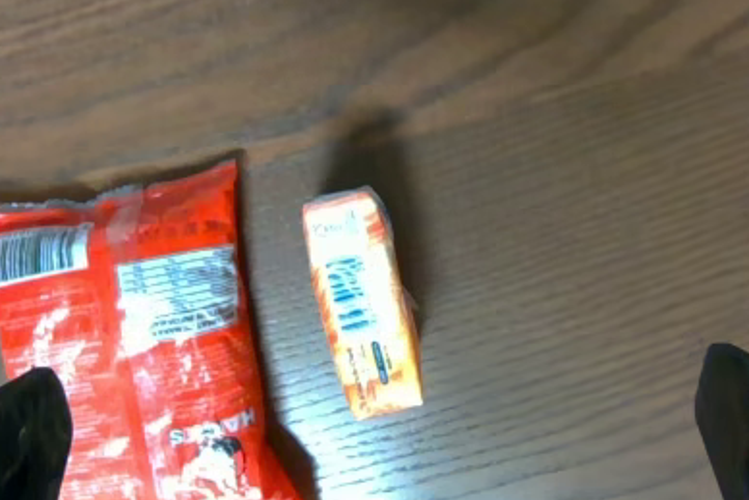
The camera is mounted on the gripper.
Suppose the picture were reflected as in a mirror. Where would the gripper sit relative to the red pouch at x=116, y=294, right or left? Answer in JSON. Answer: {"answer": "left"}
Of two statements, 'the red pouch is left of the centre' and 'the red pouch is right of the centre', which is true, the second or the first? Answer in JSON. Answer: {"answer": "the first"}
